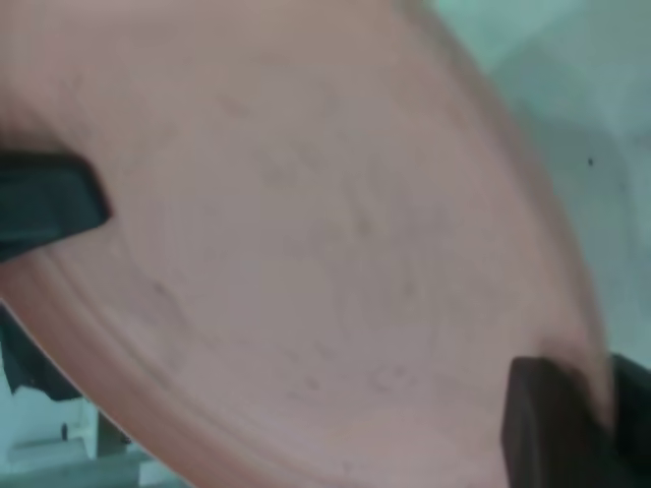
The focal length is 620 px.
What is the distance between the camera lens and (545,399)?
105 millimetres

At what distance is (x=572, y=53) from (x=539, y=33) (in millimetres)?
19

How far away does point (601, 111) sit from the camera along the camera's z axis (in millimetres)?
212

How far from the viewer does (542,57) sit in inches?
9.23

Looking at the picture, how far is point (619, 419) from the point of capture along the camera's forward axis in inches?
4.47

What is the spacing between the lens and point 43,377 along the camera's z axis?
2067 mm

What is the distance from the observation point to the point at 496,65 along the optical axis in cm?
25.4

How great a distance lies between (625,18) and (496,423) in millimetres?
143

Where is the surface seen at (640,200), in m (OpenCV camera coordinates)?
(0.102, -0.015, 0.199)

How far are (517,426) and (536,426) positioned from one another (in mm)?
16

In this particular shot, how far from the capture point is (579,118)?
0.219 meters

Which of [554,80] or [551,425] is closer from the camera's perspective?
[551,425]

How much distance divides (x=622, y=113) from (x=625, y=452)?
13.3cm

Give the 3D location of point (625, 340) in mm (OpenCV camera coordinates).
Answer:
(99, 29, 202)

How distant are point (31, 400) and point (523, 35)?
267.5 cm

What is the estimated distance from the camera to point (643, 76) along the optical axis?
0.199 metres

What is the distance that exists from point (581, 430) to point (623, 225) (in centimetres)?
12.9

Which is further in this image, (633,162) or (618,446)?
(633,162)

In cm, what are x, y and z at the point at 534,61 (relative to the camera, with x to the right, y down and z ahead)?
(8.2, -7.2, 23.8)

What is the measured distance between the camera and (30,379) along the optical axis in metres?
2.074
